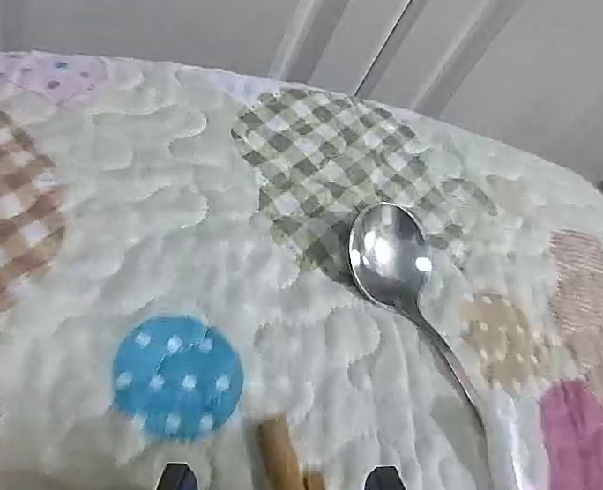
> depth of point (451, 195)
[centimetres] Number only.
26.1
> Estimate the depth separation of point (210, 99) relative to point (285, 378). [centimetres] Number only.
6.5
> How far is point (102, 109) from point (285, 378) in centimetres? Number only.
13.5
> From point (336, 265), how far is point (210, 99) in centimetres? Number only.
9.7
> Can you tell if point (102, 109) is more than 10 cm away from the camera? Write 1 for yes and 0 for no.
1
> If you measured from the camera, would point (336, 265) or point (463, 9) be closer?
point (336, 265)
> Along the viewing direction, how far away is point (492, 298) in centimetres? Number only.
23.2
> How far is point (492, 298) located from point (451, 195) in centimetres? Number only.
5.7
